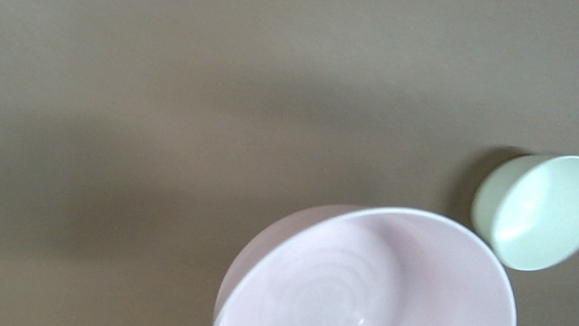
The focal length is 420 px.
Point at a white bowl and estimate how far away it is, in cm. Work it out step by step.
Location: (532, 212)
Endpoints: (524, 155), (524, 270)
Size in the image = 270 − 155 = 115 px
True size ≈ 11.5 cm
Distance = focal length × true size ÷ size in the image = 420 × 11.5 ÷ 115 = 42.0 cm
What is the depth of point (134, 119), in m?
0.330
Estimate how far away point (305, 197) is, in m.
0.384
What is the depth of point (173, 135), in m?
0.341
